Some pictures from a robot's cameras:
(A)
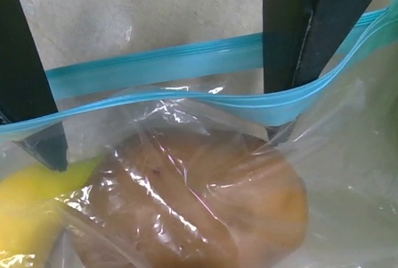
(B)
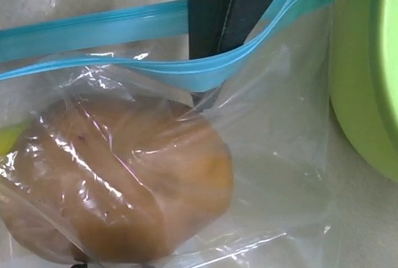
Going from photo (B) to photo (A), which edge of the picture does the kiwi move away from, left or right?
left
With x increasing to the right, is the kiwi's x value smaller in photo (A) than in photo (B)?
no
